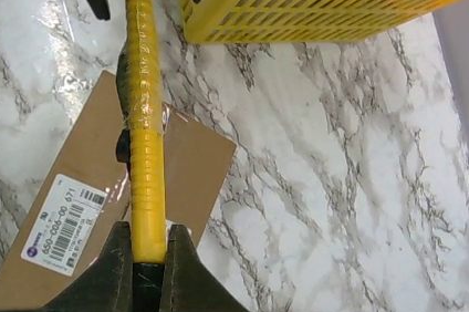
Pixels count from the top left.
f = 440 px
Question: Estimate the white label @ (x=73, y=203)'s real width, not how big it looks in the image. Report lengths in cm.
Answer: 4 centimetres.

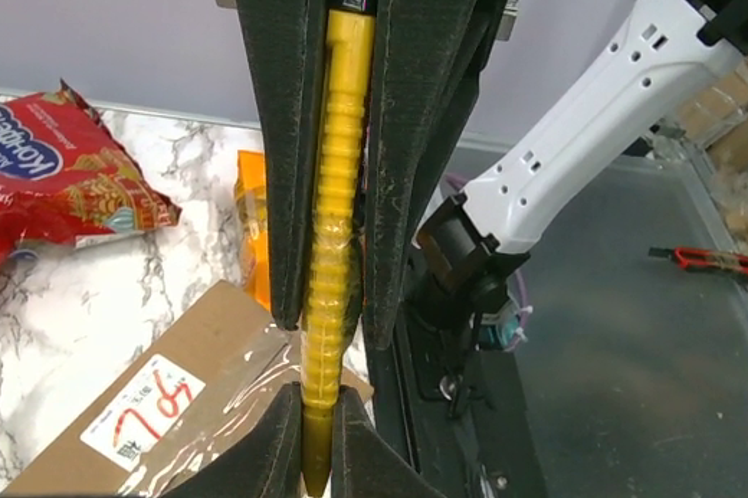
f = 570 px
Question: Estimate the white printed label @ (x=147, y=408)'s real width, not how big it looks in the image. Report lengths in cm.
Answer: 4 centimetres.

